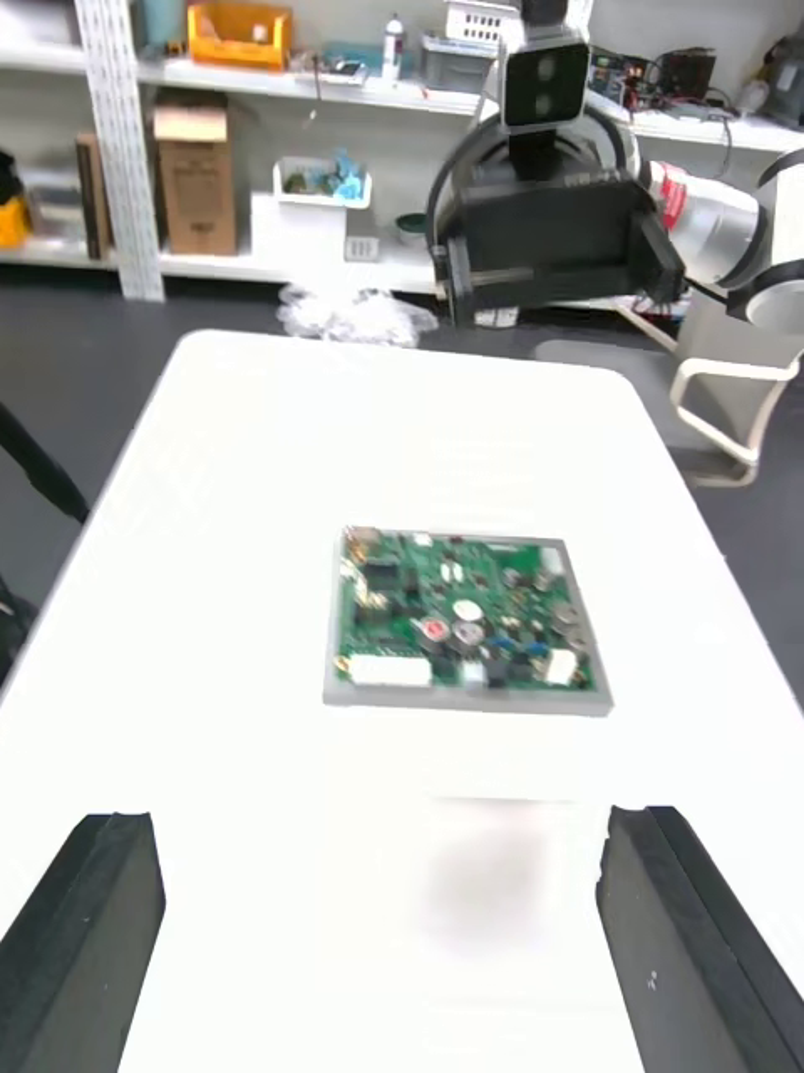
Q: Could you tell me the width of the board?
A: 7.4 inches
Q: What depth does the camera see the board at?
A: 18.6 inches
